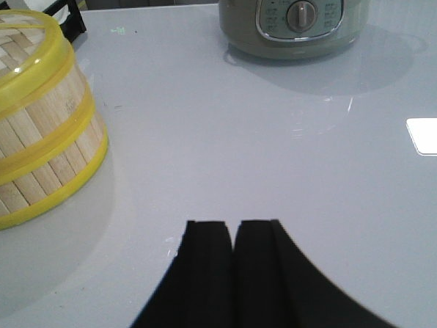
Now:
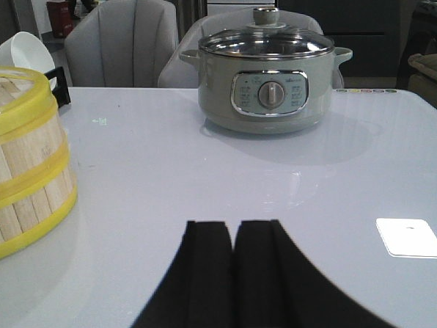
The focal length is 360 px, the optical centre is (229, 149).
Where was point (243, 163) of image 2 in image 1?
[271, 95]
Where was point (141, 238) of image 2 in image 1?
[174, 185]
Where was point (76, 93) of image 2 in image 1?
[91, 18]
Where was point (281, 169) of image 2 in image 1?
[312, 100]
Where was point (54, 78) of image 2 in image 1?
[65, 7]
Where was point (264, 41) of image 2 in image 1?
out of view
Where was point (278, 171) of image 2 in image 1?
[309, 103]
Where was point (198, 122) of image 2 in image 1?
[221, 48]
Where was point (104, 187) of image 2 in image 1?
[133, 130]
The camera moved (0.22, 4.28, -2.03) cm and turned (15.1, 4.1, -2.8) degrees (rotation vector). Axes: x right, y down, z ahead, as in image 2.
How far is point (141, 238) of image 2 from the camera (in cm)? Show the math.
Same point in image 1: (174, 185)
Lens distortion: small
Corrected for the turn = (174, 185) rotated by (-15.1, -4.1, 2.8) degrees = (138, 283)
Disparity in y = 283 - 238 = 45 px
Pixels from centre = 283 - 149 = 134 px
Depth = (focal length * move down - pixels from centre * move ahead) / disparity = (360 * 4.28 - 134 * (-2.03)) / 45 = (1540.8 - (-272.02)) / 45 = 1812.82 / 45 = 40.3 cm
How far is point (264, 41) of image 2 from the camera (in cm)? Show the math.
Same point in image 1: out of view, so can't triangulate
Depth ≈ 59.8 cm
